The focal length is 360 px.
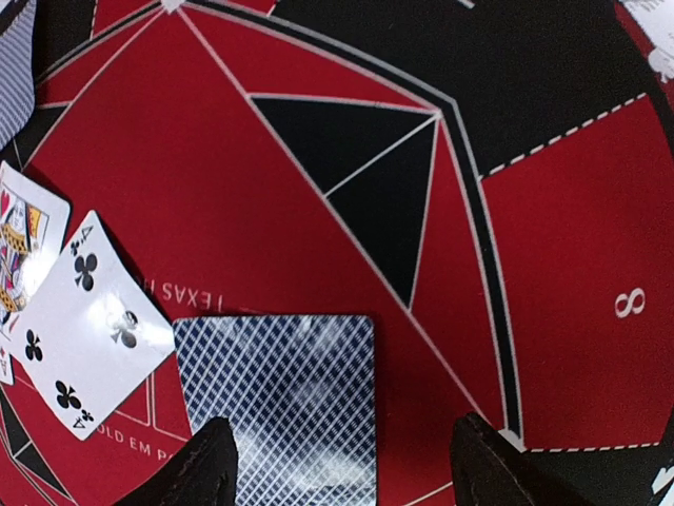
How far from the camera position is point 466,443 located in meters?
0.081

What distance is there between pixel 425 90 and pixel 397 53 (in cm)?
1.5

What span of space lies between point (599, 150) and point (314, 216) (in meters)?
0.094

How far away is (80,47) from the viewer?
4.48 inches

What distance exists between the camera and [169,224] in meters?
0.109

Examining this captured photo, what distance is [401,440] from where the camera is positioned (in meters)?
0.102

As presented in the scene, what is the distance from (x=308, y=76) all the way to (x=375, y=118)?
0.025 m

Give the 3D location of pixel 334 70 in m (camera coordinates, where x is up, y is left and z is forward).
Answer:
(0.055, 0.001, 0.101)

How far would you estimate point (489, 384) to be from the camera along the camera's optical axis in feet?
0.321

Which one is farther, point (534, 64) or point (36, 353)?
point (36, 353)

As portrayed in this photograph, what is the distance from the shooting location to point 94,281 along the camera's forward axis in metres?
0.110

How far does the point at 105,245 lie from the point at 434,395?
12.2cm

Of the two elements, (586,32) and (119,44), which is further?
(119,44)

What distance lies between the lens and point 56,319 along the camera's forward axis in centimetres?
11.3

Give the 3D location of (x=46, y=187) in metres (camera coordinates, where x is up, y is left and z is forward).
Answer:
(0.027, 0.125, 0.117)

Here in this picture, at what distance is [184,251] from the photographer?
10.8 cm
